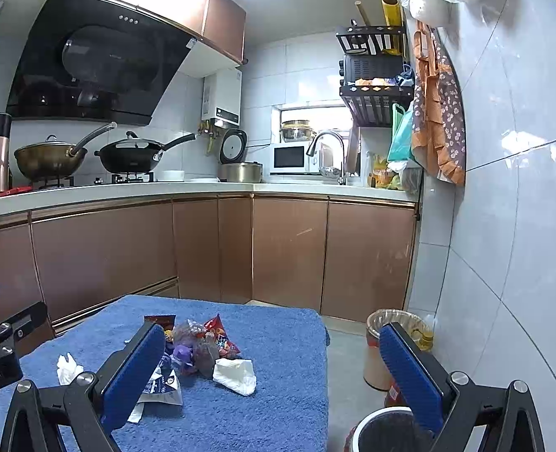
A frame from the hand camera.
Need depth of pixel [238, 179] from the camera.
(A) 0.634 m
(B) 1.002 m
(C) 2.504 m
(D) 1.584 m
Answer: (D) 1.584 m
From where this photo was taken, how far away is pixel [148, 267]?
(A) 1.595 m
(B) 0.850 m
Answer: (B) 0.850 m
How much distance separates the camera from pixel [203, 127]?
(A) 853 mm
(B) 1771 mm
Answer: (B) 1771 mm
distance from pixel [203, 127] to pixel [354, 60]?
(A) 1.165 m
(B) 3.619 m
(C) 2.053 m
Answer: (A) 1.165 m
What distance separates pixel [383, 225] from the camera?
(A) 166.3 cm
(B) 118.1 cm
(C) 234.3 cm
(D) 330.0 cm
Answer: (B) 118.1 cm
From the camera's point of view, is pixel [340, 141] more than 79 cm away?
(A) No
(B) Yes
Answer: (B) Yes
